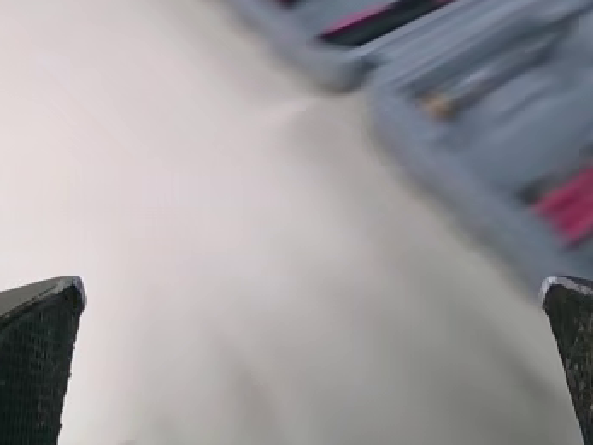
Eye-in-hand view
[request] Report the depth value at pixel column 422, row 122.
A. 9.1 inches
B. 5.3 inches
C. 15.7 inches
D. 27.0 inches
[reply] A. 9.1 inches
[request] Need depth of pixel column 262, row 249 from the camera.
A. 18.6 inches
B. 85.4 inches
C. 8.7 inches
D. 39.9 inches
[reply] C. 8.7 inches
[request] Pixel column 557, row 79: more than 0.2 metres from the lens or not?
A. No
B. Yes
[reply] B. Yes
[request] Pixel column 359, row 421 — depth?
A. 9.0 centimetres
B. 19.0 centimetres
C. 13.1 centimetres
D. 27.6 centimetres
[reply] B. 19.0 centimetres
